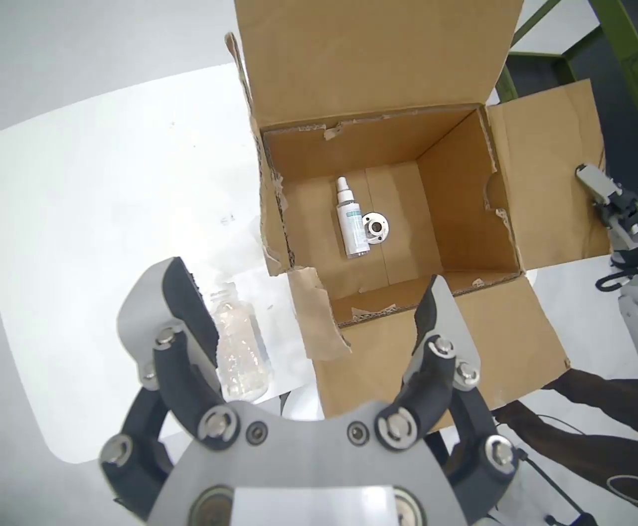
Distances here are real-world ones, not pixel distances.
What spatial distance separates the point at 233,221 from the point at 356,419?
1.288 ft

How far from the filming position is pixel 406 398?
69 millimetres

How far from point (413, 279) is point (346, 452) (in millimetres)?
425

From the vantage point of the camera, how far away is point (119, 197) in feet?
1.250

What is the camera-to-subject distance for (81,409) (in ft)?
1.175

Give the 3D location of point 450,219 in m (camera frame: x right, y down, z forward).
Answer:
(0.239, -0.078, 0.399)

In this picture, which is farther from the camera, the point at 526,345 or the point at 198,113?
the point at 198,113

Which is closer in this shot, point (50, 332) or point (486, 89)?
point (486, 89)

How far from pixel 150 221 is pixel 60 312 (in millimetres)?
207

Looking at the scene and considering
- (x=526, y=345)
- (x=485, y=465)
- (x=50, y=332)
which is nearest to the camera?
(x=485, y=465)

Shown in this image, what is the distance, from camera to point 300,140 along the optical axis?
0.290m

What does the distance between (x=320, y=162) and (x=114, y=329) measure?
426 millimetres

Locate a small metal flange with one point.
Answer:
(375, 227)

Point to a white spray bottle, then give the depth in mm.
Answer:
(352,219), 390 mm

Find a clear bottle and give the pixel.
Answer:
(238,348)

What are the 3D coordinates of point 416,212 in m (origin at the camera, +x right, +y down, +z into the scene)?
(0.198, -0.100, 0.443)

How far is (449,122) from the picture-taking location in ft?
1.057

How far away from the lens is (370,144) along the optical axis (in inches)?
13.41

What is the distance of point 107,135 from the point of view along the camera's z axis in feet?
1.251

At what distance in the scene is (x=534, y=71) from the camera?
74.0 cm
